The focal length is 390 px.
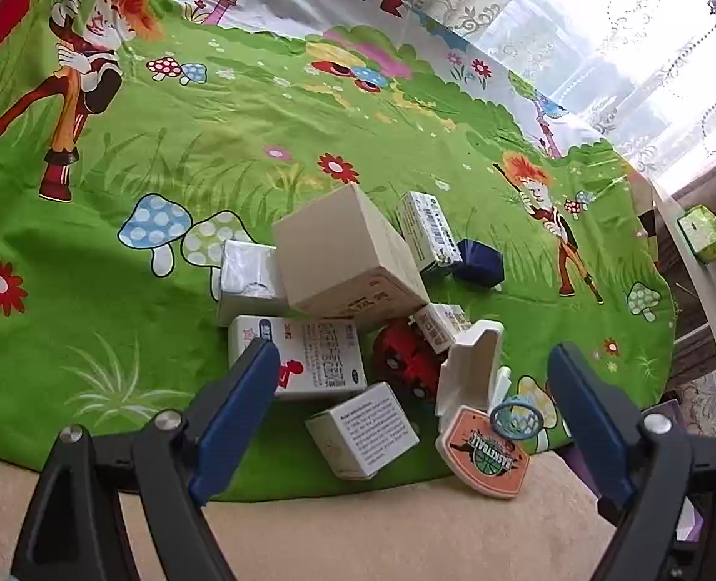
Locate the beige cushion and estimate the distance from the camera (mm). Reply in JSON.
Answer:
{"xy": [409, 566], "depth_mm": 147}

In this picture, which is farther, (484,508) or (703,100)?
(703,100)

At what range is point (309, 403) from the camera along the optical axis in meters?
0.228

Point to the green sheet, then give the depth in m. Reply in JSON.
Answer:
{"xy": [159, 198], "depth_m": 0.237}

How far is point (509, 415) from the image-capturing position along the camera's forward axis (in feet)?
0.783

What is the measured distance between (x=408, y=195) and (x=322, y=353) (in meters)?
0.179

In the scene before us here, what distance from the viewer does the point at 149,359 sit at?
193mm

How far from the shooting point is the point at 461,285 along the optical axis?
337 millimetres

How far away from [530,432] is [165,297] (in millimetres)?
240

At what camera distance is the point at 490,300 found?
34.8 cm

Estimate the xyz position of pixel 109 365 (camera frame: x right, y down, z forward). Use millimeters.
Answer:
(-139, 46, 180)

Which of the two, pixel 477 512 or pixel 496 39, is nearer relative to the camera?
pixel 477 512

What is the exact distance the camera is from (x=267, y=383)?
0.110 metres

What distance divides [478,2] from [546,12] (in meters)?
0.133

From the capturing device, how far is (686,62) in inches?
18.33

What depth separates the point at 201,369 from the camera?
20.5 centimetres

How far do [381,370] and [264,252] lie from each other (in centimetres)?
11.4

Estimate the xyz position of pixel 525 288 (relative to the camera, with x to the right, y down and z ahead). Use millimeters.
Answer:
(177, 1, 383)

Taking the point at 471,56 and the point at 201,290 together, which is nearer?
the point at 201,290
